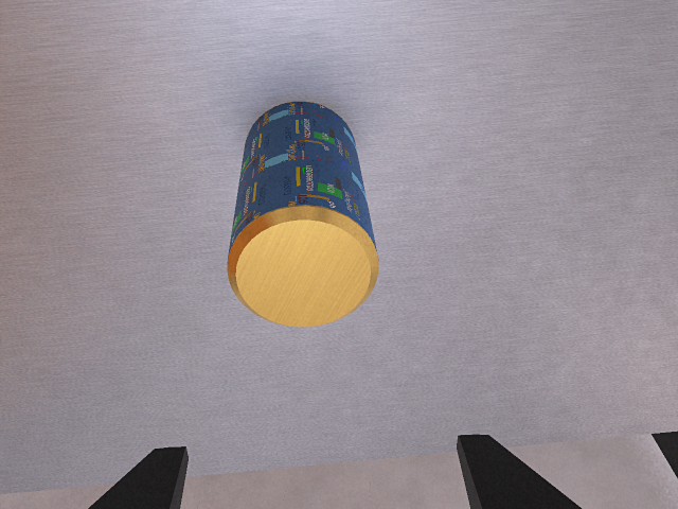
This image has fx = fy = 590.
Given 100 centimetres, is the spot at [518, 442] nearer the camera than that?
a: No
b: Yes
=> b: Yes
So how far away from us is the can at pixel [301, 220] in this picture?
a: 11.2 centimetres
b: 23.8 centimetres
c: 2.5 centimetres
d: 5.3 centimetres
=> b: 23.8 centimetres
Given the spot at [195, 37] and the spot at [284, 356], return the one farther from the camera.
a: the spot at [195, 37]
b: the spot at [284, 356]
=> b: the spot at [284, 356]
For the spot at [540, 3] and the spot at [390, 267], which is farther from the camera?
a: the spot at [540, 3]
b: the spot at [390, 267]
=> b: the spot at [390, 267]
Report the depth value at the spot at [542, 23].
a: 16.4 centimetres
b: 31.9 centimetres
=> b: 31.9 centimetres
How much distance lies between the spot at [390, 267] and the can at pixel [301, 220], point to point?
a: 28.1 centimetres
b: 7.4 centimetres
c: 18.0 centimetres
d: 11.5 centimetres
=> c: 18.0 centimetres
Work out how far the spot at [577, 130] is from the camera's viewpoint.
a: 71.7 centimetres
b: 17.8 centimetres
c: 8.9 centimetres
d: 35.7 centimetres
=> d: 35.7 centimetres
